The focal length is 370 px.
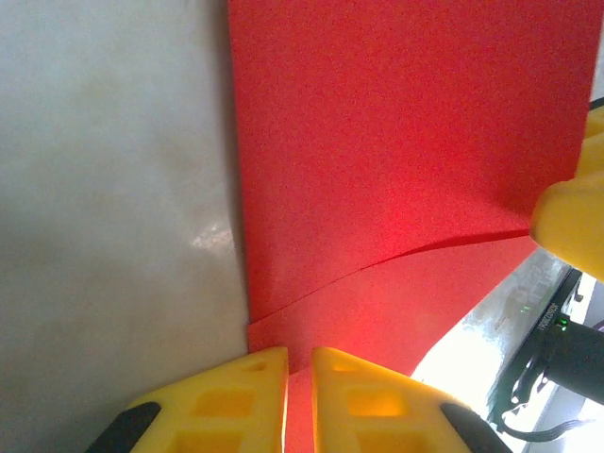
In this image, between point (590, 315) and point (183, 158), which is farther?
point (590, 315)

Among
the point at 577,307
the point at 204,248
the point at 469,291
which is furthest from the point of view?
the point at 577,307

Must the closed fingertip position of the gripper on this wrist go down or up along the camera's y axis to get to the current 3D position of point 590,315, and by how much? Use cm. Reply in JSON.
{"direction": "down", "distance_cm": 10.8}

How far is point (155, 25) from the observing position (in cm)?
5.4

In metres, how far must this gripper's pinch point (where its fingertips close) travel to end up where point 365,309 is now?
0.03

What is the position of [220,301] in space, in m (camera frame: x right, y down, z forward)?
(-0.016, 0.015, 0.077)

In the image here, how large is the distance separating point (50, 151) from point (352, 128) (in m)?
0.06

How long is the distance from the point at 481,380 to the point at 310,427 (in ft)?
0.66

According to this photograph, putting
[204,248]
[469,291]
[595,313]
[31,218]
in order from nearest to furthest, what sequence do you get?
[31,218] < [204,248] < [469,291] < [595,313]

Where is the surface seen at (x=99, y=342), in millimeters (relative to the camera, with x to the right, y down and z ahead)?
(-33, 19, 61)

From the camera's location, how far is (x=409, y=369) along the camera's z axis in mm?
150

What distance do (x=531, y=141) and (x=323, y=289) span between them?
8.4 centimetres

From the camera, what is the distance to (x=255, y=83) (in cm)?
6.6

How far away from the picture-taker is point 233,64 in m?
0.06

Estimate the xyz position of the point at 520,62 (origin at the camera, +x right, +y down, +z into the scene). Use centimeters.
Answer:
(6.5, -4.8, 10.7)

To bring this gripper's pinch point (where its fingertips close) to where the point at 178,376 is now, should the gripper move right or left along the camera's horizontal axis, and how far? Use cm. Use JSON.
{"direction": "left", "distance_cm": 2.4}

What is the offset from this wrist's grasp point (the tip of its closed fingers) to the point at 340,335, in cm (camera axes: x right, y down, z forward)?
(1.2, -0.4, 1.4)

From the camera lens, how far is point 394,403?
0.230 ft

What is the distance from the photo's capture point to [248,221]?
0.246 feet

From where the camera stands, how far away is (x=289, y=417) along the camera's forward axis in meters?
0.10

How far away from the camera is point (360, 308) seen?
11.0 centimetres

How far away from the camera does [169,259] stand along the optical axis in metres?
0.07

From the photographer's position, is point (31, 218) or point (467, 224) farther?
point (467, 224)

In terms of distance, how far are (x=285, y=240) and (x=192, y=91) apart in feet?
0.12

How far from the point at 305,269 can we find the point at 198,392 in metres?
0.04

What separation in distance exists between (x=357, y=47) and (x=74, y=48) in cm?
5.3

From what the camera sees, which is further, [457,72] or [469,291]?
[469,291]
